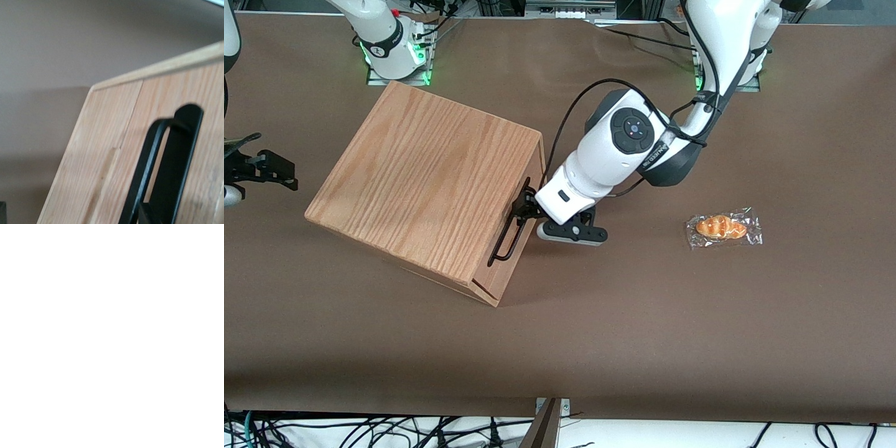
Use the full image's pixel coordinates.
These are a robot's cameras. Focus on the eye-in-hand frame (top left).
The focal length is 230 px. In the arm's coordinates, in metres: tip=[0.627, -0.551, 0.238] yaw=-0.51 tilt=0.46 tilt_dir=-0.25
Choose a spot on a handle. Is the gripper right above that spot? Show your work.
Handle: at (150, 171)
Going straight down, the gripper lands at: (17, 148)
Error right in the image ≈ 0.052 m
Error up in the image ≈ 0.015 m (measured in the arm's xy plane; from this camera angle, the point appears below the landing spot)
Image right, in the arm's axes = (cos(yaw), sin(yaw)) = (cos(-0.51), sin(-0.51)) = (0.873, -0.488)
Image up, in the arm's axes = (-sin(yaw), cos(yaw)) = (0.488, 0.873)
Move = error right × image right + error up × image up = 0.052 × (0.873, -0.488) + 0.015 × (0.488, 0.873) = (0.053, -0.012) m
Goal = tip + move = (0.627, -0.551) + (0.053, -0.012) = (0.680, -0.563) m
Distance to move = √(0.053² + (-0.012)²) = 0.054 m
Lined up (within 0.02 m)? 0.054 ≥ 0.02, so no
